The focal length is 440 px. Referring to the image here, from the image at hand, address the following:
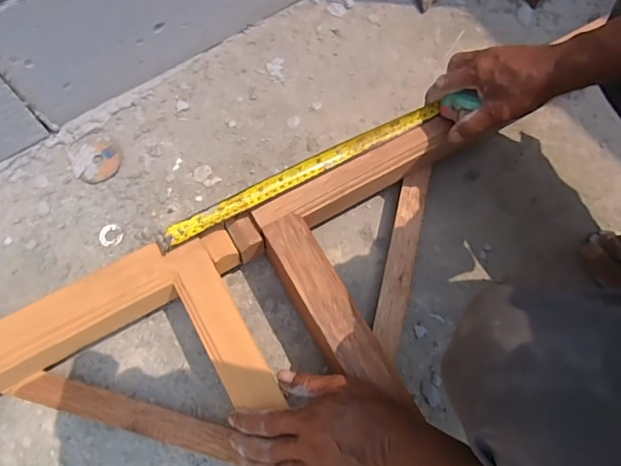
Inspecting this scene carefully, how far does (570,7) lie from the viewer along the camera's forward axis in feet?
2.562

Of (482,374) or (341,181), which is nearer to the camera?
(482,374)

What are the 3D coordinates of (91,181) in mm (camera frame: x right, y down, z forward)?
(-308, -72, 594)

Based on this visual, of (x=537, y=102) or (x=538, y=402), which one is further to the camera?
(x=537, y=102)

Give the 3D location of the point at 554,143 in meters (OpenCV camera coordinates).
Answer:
(0.371, -0.137, 0.693)

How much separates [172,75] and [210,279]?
366 mm

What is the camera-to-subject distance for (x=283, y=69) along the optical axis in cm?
67.9

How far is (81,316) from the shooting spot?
0.444 meters

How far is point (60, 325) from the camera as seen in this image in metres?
0.437

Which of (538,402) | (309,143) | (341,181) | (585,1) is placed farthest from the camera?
(585,1)

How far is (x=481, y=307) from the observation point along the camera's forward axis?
291mm

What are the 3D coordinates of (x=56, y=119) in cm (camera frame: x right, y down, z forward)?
(-35.7, -15.9, 58.9)

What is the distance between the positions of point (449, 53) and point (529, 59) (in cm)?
30.2

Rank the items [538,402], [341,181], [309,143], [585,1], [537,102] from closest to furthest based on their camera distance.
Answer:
[538,402] → [537,102] → [341,181] → [309,143] → [585,1]

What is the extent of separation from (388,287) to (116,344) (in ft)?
1.147

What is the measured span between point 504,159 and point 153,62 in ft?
1.768

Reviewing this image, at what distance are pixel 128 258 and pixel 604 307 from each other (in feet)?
1.378

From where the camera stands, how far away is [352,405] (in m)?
0.398

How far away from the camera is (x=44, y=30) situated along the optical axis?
1.584 ft

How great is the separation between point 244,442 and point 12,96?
49.2 cm

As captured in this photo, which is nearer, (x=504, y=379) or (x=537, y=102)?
(x=504, y=379)

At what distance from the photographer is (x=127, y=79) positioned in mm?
619

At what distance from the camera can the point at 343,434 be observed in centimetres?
38.8
